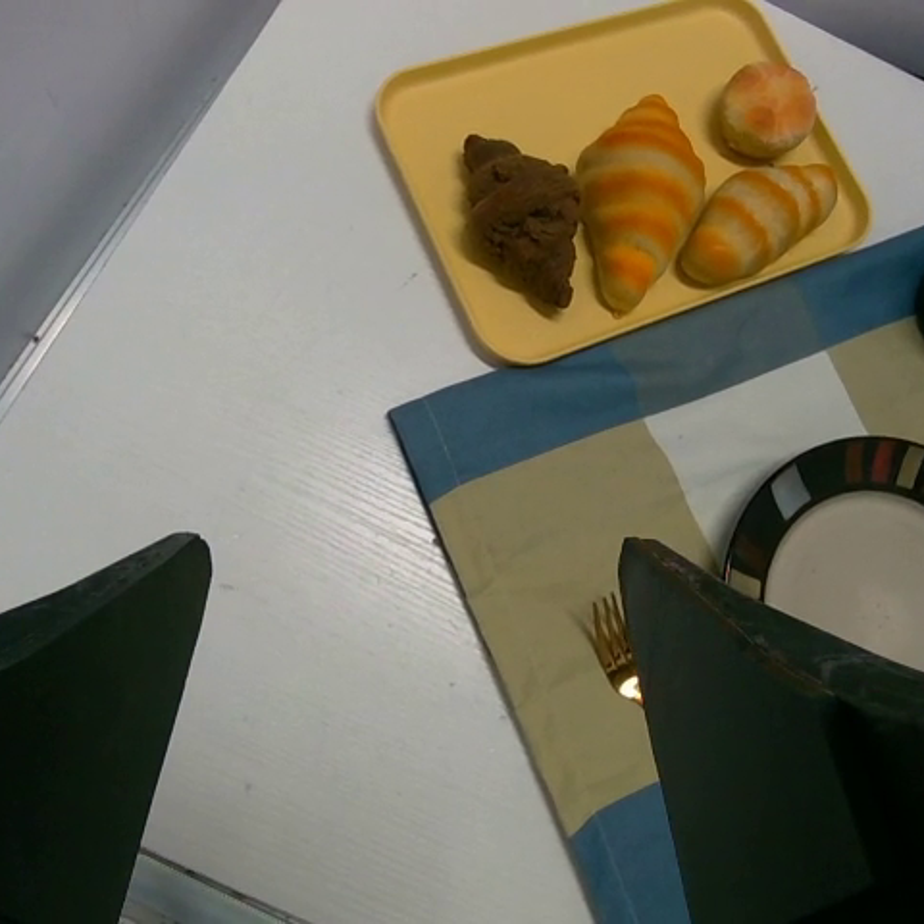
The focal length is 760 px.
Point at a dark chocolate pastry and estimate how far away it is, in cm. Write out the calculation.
Position in the image: (526, 216)
Edges: (468, 221), (577, 232)
Size in the image = √((577 - 468)² + (232 - 221)²) = 110 px
True size ≈ 6.8 cm
Depth = focal length · true size / size in the image = 760 · 6.8 / 110 = 47.0 cm
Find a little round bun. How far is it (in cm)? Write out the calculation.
Position in the image: (765, 108)
Edges: (767, 60), (767, 162)
Size in the image = 162 - 60 = 102 px
True size ≈ 6.9 cm
Depth = focal length · true size / size in the image = 760 · 6.9 / 102 = 51.4 cm
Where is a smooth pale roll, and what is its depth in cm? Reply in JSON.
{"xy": [759, 220], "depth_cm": 48.4}
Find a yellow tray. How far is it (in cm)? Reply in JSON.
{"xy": [470, 97], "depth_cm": 51.6}
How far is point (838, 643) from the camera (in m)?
0.093
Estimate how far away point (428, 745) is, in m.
0.413
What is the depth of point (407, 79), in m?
0.508
